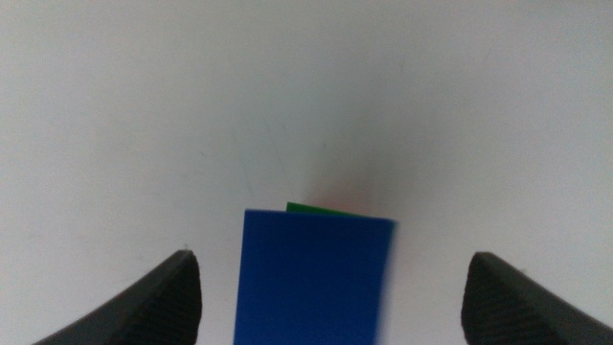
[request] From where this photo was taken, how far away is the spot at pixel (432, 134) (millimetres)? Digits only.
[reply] 290
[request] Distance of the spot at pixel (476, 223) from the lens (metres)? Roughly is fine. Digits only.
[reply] 0.28
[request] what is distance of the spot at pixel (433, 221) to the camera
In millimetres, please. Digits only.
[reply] 284
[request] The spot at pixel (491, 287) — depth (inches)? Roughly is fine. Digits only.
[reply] 4
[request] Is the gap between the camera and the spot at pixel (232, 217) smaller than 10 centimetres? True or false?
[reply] False.
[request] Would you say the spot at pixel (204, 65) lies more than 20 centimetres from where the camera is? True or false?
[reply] True.
